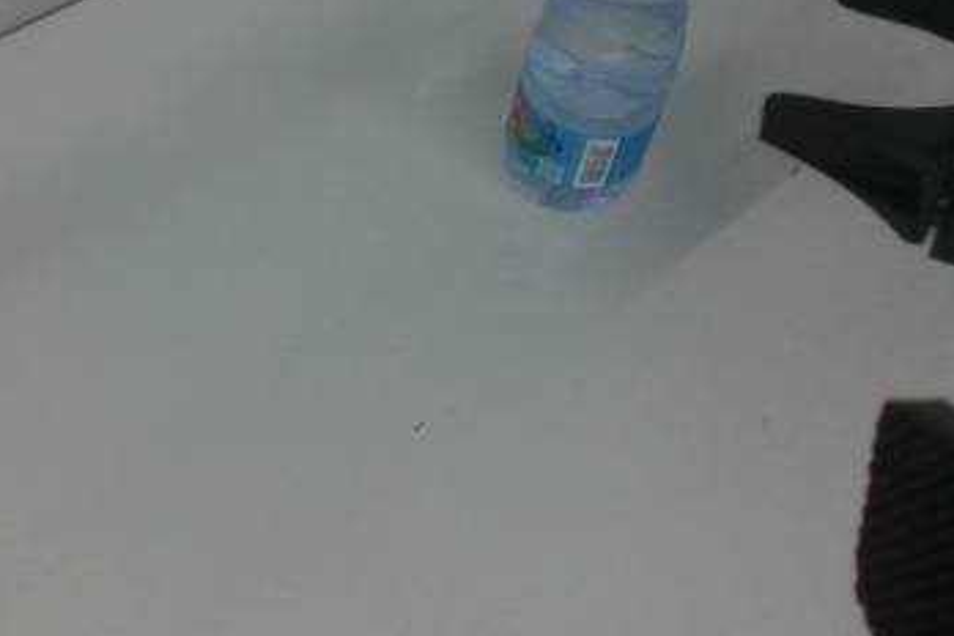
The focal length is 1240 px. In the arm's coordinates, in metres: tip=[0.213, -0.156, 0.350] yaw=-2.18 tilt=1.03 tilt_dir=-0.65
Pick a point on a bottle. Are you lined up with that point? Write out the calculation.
Bottle: pixel (598, 50)
Spot straight below the gripper: below the picture
Error right in the picture ≈ 0.125 m
Error up in the picture ≈ 0.305 m
Picture right, in the arm's axes = (cos(yaw), sin(yaw)) = (cos(-2.18), sin(-2.18)) = (-0.572, -0.820)
Picture up, in the arm's axes = (-sin(yaw), cos(yaw)) = (0.820, -0.572)
Move = error right × picture right + error up × picture up = 0.125 × (-0.572, -0.820) + 0.305 × (0.820, -0.572) = (0.179, -0.277) m
New position = tip + move = (0.213, -0.156) + (0.179, -0.277) = (0.392, -0.433) m
Length of the move = √(0.179² + (-0.277)²) = 0.330 m
Lined up (within 0.02 m)? 0.330 ≥ 0.02, so no
